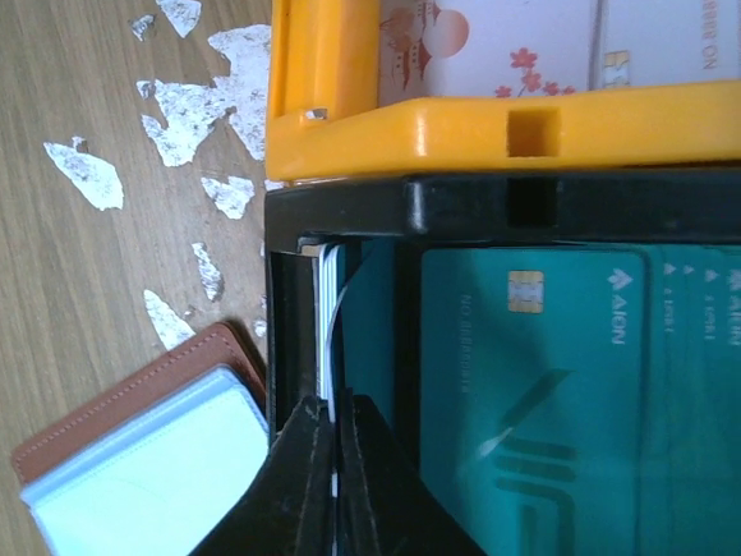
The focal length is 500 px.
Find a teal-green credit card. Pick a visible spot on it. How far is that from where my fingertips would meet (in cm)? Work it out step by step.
Where the fingertips would meet: at (336, 423), depth ~ 9.6 cm
Teal-green credit card: at (534, 350), depth ~ 12.7 cm
Forward = object depth - fingertip depth = 12.7 - 9.6 = 3.1 cm
Right of the fingertips ~ 5.1 cm
Down from the fingertips ~ -0.8 cm
Distance = sqrt(forward**2 + right**2 + down**2) = sqrt(3.1**2 + 5.1**2 + (-0.8)**2) = 6.0 cm
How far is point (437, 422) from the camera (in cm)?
13.7
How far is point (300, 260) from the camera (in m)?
0.111
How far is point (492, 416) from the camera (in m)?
0.132
